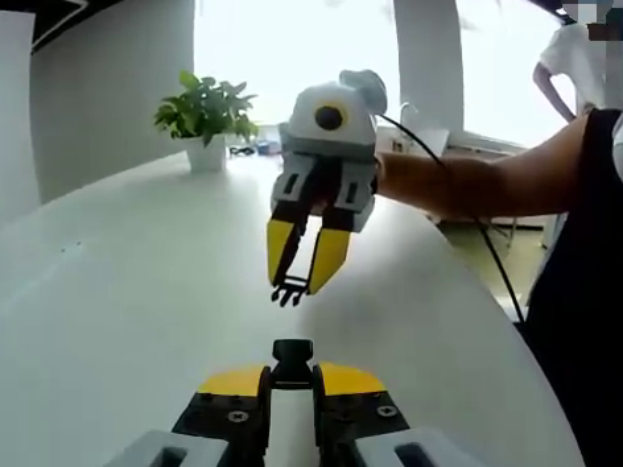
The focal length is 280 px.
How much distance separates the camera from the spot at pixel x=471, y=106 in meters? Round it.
2.0 m
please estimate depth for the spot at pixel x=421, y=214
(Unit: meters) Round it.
0.5 m
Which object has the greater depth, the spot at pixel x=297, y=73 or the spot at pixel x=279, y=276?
the spot at pixel x=297, y=73
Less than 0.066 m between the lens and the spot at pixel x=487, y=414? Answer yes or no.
no
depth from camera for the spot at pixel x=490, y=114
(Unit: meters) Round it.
2.0 m
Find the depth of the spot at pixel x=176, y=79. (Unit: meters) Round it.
1.9 m
